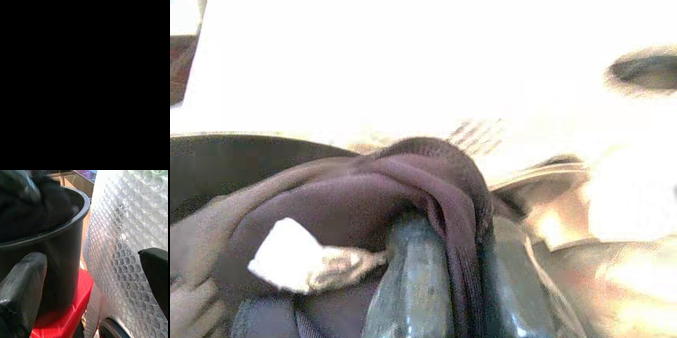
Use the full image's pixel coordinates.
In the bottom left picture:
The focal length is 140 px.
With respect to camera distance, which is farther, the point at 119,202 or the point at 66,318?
the point at 66,318

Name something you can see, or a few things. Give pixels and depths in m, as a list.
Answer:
- bubble wrap [127,232]: 0.139 m

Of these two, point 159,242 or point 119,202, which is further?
point 119,202

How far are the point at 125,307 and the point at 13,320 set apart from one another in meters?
0.139

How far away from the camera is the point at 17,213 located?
0.560ft

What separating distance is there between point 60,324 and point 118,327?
156 millimetres

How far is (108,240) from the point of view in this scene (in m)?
0.184

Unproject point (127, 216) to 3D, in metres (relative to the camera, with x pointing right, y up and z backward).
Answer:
(0.041, 0.036, -0.135)

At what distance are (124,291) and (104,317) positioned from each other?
9.79 inches

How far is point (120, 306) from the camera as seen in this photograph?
17.7 centimetres

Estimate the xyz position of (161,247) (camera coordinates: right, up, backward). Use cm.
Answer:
(5.7, 0.5, -10.5)

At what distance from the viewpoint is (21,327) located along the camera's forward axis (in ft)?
0.198

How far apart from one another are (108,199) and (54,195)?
2.84 inches

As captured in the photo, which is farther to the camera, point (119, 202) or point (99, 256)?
point (99, 256)

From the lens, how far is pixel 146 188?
0.345ft

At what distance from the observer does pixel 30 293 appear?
6.6 centimetres

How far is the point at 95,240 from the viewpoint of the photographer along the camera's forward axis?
0.234 meters

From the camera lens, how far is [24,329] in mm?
63
